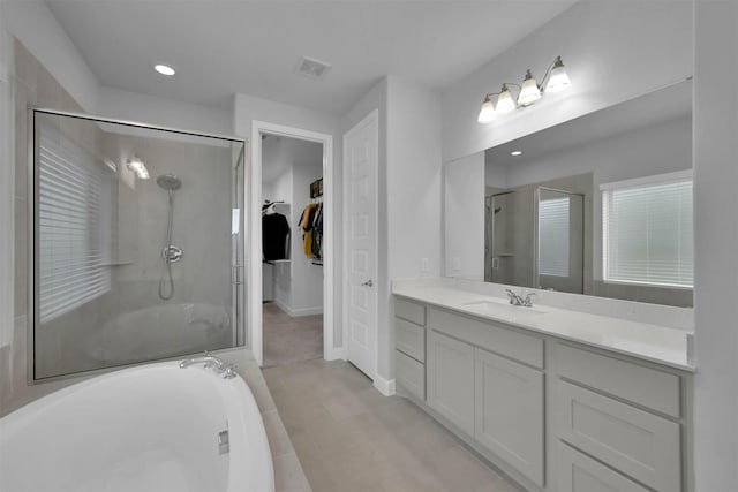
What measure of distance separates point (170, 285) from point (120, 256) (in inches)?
13.8

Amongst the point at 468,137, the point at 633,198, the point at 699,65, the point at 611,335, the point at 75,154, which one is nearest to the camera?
the point at 699,65

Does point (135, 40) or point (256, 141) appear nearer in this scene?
point (135, 40)

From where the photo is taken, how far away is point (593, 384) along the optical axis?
112 centimetres

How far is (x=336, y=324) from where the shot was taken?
304 cm

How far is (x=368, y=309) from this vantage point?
2607 millimetres

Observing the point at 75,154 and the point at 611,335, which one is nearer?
the point at 611,335

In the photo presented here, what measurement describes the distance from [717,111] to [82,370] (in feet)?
10.2

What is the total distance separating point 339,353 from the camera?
9.94 feet

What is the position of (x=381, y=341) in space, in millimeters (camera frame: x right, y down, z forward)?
(100, 787, 2434)

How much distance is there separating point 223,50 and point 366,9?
1.07 m

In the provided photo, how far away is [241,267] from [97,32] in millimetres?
1771

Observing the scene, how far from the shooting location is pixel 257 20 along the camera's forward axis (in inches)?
70.3

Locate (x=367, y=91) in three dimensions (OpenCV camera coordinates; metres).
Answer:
(-0.02, -1.37, 2.61)

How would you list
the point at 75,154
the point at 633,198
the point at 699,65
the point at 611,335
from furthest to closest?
the point at 75,154 → the point at 633,198 → the point at 611,335 → the point at 699,65

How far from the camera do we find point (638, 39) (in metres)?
1.40

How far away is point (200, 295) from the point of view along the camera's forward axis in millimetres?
2262

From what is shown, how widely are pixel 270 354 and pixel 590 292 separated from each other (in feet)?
9.38

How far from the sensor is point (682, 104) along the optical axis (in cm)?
130

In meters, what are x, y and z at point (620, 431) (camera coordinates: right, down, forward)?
(0.89, 0.66, 1.05)

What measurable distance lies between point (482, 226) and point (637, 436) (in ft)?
4.88

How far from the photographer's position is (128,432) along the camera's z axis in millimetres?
1409

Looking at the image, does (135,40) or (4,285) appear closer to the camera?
(4,285)
